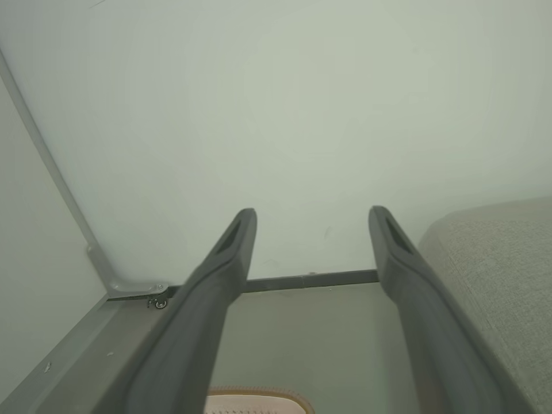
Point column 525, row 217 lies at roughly 0.367 m from the camera.
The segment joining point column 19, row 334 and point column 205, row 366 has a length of 0.927 m.
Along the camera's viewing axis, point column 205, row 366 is 0.070 m out.
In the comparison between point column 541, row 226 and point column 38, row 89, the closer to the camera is point column 541, row 226.
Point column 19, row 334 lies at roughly 0.705 m from the camera.
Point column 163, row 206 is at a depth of 0.876 m.
